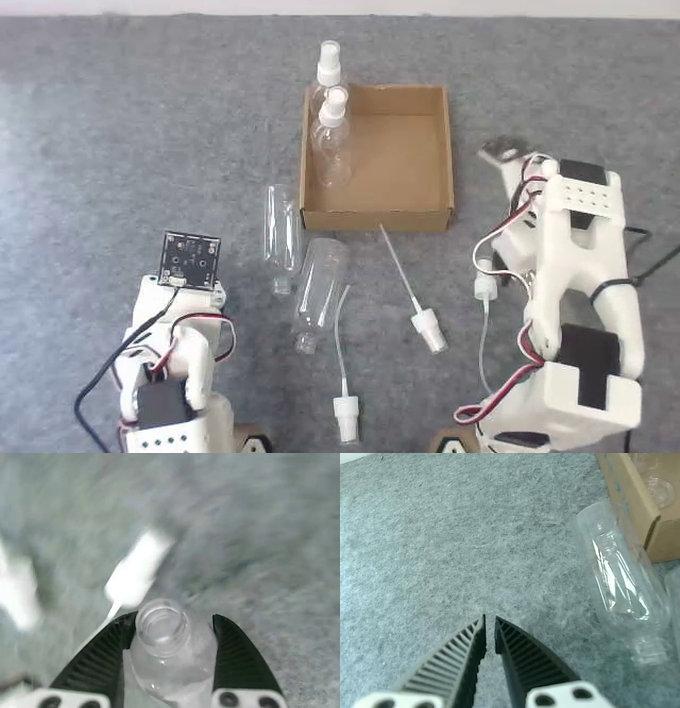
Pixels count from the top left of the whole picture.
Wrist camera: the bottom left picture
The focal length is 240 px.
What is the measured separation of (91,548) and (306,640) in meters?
0.152

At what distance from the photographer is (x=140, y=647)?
12.5 centimetres

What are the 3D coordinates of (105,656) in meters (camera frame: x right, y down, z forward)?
(-0.028, 0.031, 0.097)

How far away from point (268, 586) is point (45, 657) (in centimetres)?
16.7

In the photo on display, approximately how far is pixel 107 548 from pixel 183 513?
0.049 m

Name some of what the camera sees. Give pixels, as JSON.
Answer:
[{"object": "clear bottle", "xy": [161, 630]}]

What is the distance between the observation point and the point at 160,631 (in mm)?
121

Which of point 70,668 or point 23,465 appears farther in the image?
point 23,465

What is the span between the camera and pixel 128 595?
0.134 m

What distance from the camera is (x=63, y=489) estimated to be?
130 millimetres

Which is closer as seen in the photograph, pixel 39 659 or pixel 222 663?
pixel 222 663

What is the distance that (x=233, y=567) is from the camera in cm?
14.3

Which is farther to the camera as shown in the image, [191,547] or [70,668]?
[191,547]

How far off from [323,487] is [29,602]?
6.97 inches

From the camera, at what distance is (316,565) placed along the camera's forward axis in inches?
5.49

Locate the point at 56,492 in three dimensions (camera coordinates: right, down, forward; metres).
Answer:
(-0.065, -0.048, 0.131)

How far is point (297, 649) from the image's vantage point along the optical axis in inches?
6.49

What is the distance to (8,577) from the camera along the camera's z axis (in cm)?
13.2
